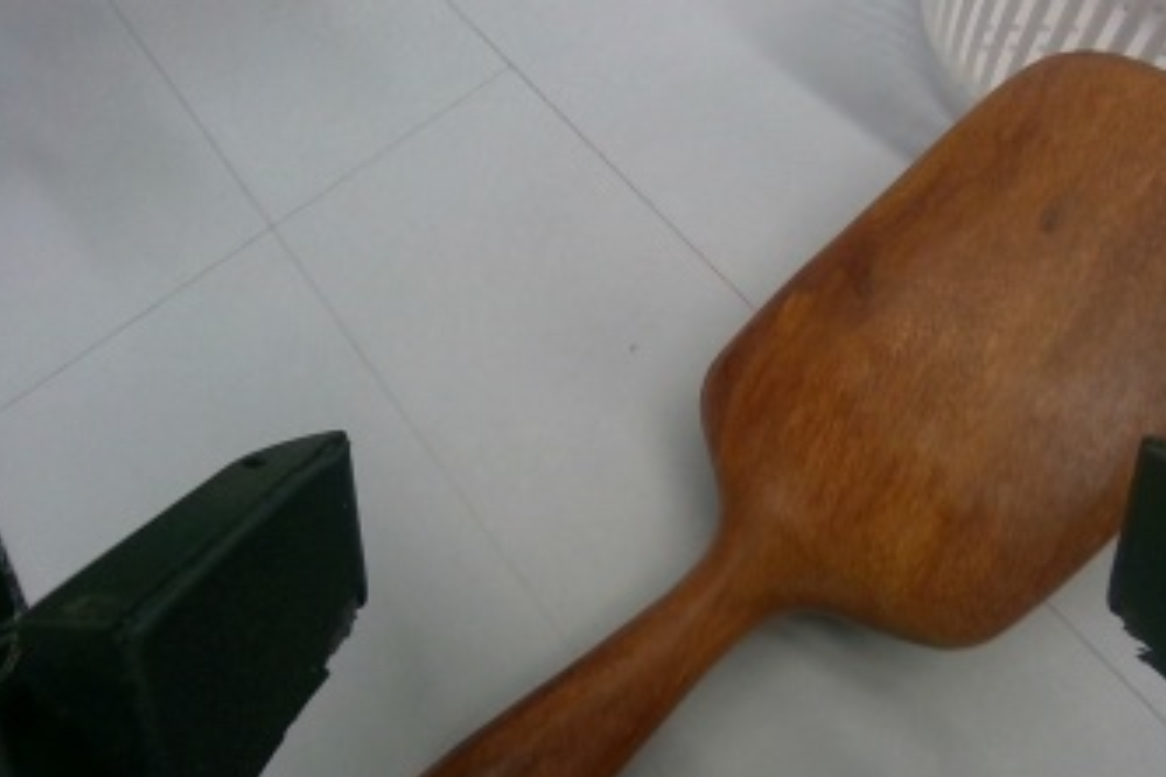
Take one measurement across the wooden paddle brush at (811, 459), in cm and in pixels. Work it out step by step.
Actual size: about 7.6 cm
Edges: (719, 362), (982, 638)
Size in the image = sqrt((982 - 719)^2 + (638 - 362)^2) = 381 px
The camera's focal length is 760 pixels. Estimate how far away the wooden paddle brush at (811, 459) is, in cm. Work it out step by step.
Depth = focal length * actual size / size in the image = 760 * 7.6 / 381 = 15.2 cm
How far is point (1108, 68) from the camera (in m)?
0.16
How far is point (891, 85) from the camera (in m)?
0.23
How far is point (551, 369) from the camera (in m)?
0.21
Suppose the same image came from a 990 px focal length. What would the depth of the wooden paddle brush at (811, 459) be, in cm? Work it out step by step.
Depth = focal length * actual size / size in the image = 990 * 7.6 / 381 = 19.7 cm
